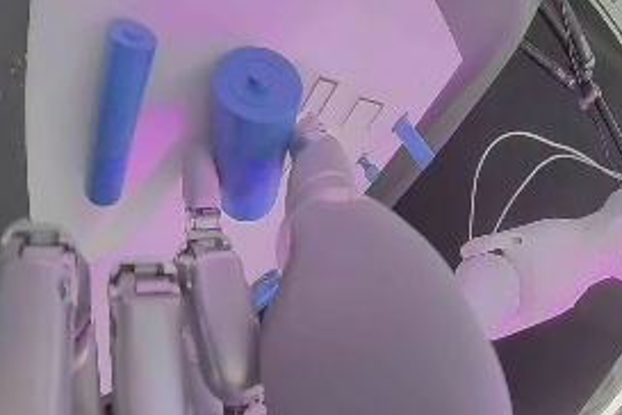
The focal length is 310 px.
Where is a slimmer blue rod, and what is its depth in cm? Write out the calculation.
Position in the image: (119, 110)
Opposite edges: (99, 203), (134, 24)
Apparent size = √((134 − 99)² + (203 − 24)²) = 182 px
True size ≈ 4.8 cm
Depth = focal length × true size ÷ apparent size = 310 × 4.8 ÷ 182 = 8.2 cm
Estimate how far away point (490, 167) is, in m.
0.63
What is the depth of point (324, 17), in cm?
12.1
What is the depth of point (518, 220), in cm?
61.3
